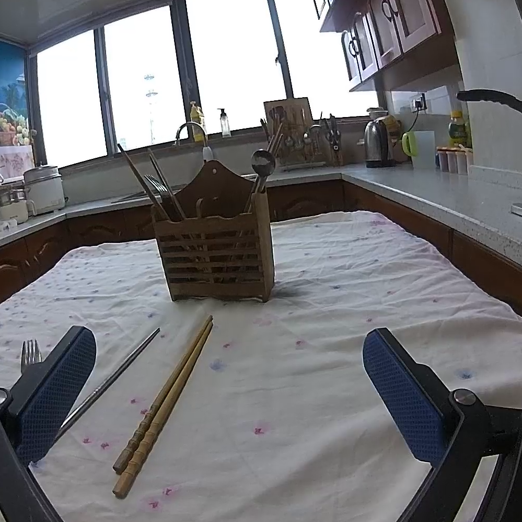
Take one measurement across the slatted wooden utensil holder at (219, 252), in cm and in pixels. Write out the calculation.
Actual size: about 19.4 cm
Edge pixels: (206, 163), (218, 298)
Size in the image = sqrt((218 - 206)^2 + (298 - 163)^2) = 136 px
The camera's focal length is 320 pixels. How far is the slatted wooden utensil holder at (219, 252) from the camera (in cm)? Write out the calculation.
Distance = focal length * actual size / size in the image = 320 * 19.4 / 136 = 45.6 cm
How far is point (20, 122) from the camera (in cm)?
205.1
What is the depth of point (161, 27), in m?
1.990
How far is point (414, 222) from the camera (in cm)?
65.1
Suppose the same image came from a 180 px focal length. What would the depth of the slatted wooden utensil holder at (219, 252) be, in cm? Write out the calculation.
Distance = focal length * actual size / size in the image = 180 * 19.4 / 136 = 25.7 cm
